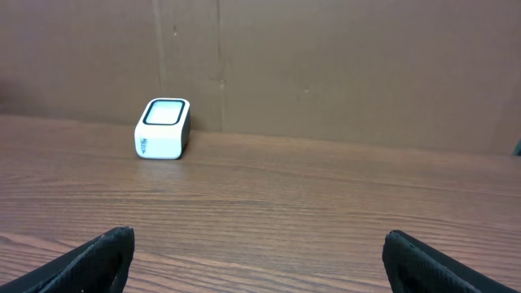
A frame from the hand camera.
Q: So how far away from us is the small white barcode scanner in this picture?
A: 493 millimeters
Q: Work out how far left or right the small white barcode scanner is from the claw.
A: left: 183 millimeters
